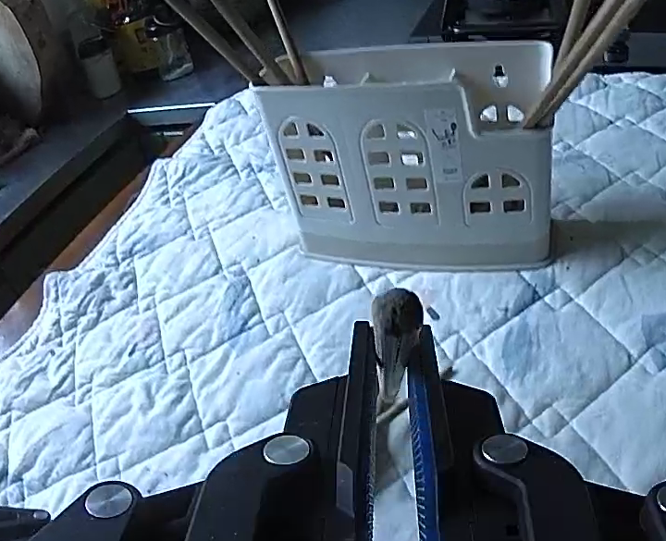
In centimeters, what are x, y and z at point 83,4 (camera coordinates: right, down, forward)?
(-51.1, -51.0, 96.8)

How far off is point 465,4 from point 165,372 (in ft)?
2.34

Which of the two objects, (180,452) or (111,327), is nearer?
(180,452)

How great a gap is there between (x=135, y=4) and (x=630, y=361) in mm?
968

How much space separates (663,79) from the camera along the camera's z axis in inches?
20.77

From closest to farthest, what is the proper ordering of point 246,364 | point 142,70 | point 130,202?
1. point 246,364
2. point 130,202
3. point 142,70

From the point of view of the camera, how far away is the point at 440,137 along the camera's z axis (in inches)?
12.94

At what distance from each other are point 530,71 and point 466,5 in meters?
0.55

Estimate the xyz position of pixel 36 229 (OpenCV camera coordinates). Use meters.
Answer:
(-0.427, -0.047, 0.740)

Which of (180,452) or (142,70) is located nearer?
(180,452)

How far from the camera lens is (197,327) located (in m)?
0.41

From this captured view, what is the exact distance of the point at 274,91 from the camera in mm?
349

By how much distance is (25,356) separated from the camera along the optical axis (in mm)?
427

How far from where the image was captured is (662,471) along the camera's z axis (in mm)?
243

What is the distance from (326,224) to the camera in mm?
413

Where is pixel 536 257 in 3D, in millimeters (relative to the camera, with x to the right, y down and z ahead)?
(139, -7, 373)

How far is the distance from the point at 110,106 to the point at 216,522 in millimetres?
976

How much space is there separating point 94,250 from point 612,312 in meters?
0.46

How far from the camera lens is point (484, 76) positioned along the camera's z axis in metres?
0.35

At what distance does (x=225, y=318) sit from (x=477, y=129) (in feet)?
0.72

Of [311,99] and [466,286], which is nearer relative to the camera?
[311,99]

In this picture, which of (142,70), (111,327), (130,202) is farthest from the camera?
(142,70)

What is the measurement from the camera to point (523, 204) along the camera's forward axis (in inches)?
13.75
